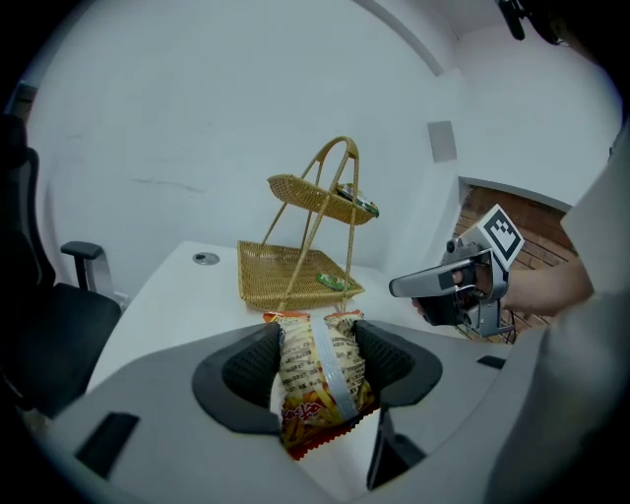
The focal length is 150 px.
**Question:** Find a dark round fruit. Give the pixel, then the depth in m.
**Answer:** Not visible.

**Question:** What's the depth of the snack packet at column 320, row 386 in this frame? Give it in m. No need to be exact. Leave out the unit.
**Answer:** 0.06

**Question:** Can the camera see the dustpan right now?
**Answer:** No.

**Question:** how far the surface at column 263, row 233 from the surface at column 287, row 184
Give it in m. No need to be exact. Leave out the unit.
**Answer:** 0.34

